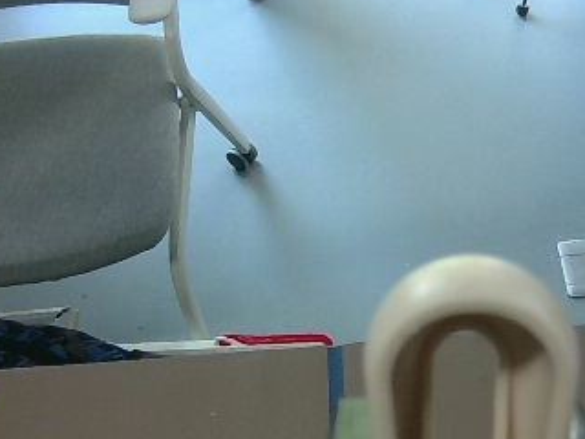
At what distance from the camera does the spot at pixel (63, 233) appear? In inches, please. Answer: Looks like 43.4 inches.
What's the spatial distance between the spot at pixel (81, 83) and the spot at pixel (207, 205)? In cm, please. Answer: It comes to 49.4 centimeters.
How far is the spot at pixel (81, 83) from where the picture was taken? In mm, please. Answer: Maybe 1282 millimeters.
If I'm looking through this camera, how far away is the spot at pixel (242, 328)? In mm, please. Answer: About 1529 millimeters.
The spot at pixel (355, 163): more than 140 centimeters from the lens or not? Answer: yep
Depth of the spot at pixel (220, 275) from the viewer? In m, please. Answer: The spot at pixel (220, 275) sits about 1.611 meters away.
